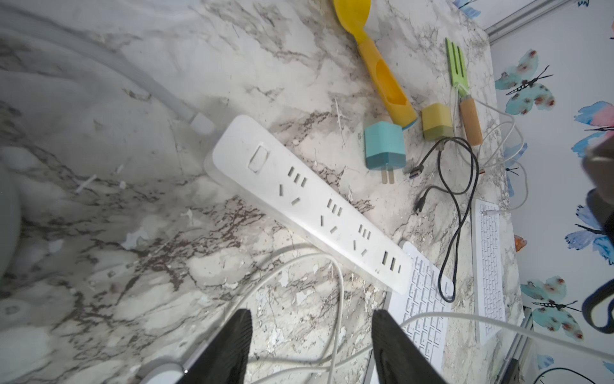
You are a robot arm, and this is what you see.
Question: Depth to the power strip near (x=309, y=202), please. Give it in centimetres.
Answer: 16.3

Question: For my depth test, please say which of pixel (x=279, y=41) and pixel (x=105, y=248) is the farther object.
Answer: pixel (x=279, y=41)

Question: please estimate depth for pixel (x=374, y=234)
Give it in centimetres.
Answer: 20.3

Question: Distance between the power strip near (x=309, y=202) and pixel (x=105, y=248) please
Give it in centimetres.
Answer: 12.1

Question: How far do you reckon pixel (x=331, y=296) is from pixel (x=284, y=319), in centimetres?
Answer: 5.0

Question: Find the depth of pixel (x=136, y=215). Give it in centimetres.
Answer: 12.4

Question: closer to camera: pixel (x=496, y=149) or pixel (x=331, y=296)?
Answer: pixel (x=331, y=296)

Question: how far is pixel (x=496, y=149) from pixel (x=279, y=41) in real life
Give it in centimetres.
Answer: 59.0

